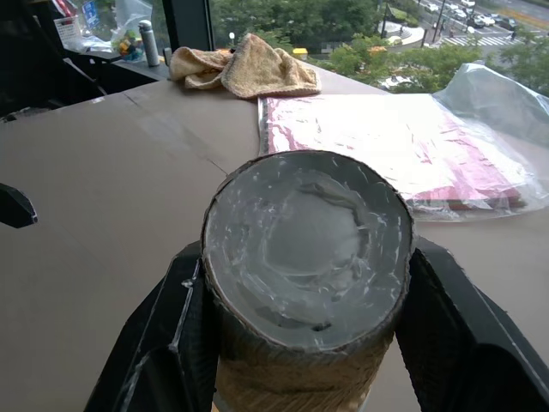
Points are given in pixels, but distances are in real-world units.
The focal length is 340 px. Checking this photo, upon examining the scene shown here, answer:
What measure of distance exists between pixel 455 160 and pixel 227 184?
1.230 feet

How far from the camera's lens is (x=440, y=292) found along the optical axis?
0.066 meters

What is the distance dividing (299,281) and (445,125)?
0.443 metres

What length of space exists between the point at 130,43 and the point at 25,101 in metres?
0.473

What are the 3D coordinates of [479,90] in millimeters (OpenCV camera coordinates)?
(279, -156, 442)

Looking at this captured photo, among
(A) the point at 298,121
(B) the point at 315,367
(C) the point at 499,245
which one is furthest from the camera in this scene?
(A) the point at 298,121

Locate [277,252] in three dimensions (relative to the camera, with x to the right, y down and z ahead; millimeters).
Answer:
(2, 10, 77)

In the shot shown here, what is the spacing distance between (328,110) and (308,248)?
45.0 centimetres

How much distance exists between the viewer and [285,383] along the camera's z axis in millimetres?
72

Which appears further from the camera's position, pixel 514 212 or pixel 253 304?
pixel 514 212

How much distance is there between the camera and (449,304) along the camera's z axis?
6.3 centimetres

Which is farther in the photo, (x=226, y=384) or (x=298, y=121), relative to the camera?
(x=298, y=121)

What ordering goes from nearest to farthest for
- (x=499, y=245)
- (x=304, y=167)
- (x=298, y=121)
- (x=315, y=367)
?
(x=315, y=367) → (x=304, y=167) → (x=499, y=245) → (x=298, y=121)

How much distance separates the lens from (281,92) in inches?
21.11

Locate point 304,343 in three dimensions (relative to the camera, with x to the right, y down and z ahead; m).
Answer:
(0.007, 0.026, 0.064)

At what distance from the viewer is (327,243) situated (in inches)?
3.06

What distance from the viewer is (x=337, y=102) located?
0.512m

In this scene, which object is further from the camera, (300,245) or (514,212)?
(514,212)

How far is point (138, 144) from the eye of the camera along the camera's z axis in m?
0.476

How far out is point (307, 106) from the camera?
50.8cm

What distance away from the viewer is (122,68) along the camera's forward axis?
1153 millimetres

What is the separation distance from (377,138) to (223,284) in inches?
15.70
